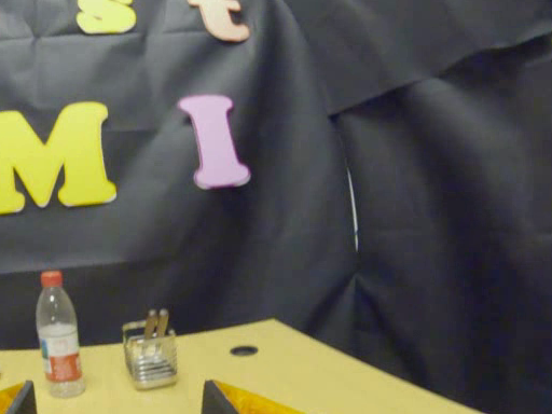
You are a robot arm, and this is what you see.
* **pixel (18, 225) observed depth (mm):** 665
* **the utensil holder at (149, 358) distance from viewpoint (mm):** 460
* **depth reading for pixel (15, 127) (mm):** 687
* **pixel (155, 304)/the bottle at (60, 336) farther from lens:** pixel (155, 304)
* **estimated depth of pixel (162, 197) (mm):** 867
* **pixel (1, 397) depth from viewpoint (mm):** 86
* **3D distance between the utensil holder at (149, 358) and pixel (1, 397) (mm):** 420
